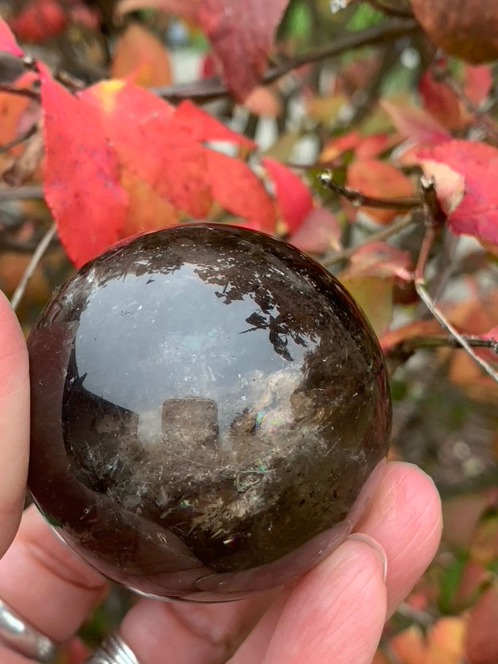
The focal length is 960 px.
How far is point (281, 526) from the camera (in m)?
0.157
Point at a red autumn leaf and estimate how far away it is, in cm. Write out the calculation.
Position in the image: (79, 174)
Edge pixels: (41, 65), (97, 252)
Apparent size = √((97 − 41)² + (252 − 65)²) = 195 px
True size ≈ 3.6 cm
Distance from the camera = focal length × true size ÷ apparent size = 960 × 3.6 ÷ 195 = 17.7 cm
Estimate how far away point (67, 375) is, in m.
0.160
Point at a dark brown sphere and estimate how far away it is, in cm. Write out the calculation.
Position in the image: (205, 413)
Edge pixels: (195, 599), (214, 227)
Apparent size = √((214 − 195)² + (599 − 227)²) = 372 px
True size ≈ 6.1 cm
Distance from the camera = focal length × true size ÷ apparent size = 960 × 6.1 ÷ 372 = 15.7 cm
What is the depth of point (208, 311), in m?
0.157
